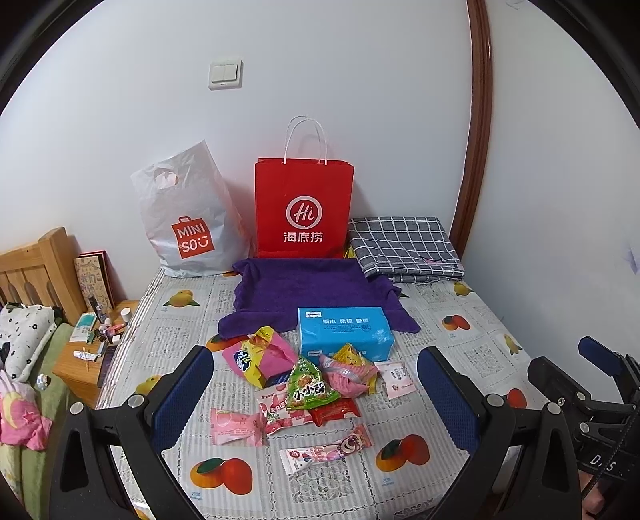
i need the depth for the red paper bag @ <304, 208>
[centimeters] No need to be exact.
56 centimeters from the camera.
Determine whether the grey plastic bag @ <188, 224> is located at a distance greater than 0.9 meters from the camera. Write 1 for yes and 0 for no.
0
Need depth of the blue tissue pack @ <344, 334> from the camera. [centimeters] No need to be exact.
Around 38 centimeters.
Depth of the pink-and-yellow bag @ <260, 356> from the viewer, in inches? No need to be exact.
Estimated at 13 inches.
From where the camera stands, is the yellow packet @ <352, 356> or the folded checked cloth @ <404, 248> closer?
It looks like the yellow packet is nearer.
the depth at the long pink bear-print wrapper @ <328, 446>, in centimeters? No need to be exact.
Depth: 26 centimeters.
